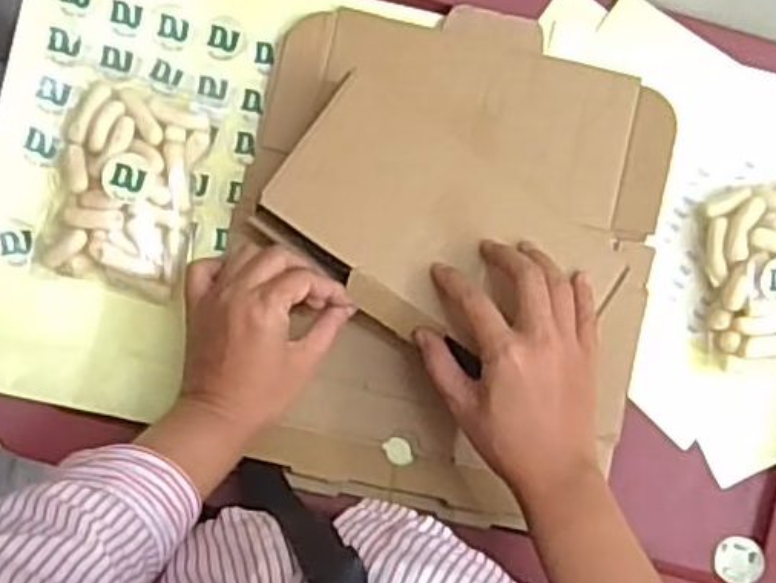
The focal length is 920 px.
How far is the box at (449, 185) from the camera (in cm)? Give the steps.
Opposite edges: (452, 19), (452, 519)
Real size ≈ 30.1 cm
Size in pixels = 519 - 19 = 500 px
Distance = focal length · real size / size in pixels = 920 · 30.1 / 500 = 55.4 cm
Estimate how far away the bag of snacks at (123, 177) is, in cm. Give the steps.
Opposite edges: (149, 91), (106, 284)
Real size ≈ 11.7 cm
Size in pixels = √((149 - 106)² + (284 - 91)²) = 198 px
Distance = focal length · real size / size in pixels = 920 · 11.7 / 198 = 54.4 cm
